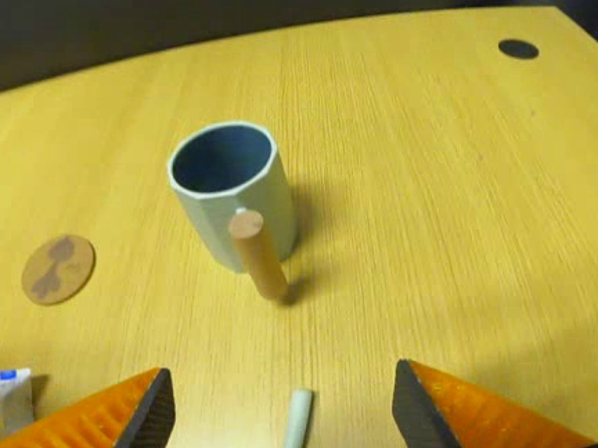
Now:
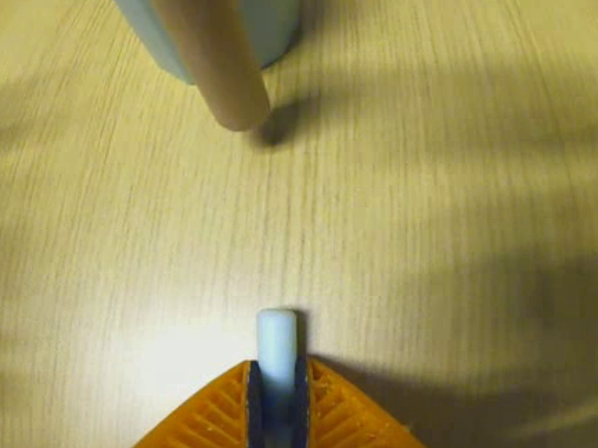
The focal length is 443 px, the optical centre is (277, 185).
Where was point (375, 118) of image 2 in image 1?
[347, 284]
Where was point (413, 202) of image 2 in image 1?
[370, 328]
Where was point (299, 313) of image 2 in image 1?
[315, 390]
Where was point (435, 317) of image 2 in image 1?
[388, 384]
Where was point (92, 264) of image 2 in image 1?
[192, 376]
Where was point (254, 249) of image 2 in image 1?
[287, 360]
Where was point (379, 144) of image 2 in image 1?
[350, 299]
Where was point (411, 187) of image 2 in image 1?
[369, 320]
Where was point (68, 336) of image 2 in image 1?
[179, 418]
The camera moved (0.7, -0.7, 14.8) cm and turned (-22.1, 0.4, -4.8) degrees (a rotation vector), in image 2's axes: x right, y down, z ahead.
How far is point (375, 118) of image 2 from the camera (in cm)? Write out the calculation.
In image 1: (347, 284)
Lens distortion: too large to triangulate
Depth ≈ 17.4 cm
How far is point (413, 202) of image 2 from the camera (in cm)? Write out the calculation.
In image 1: (370, 328)
Lens distortion: too large to triangulate
Depth ≈ 15.7 cm
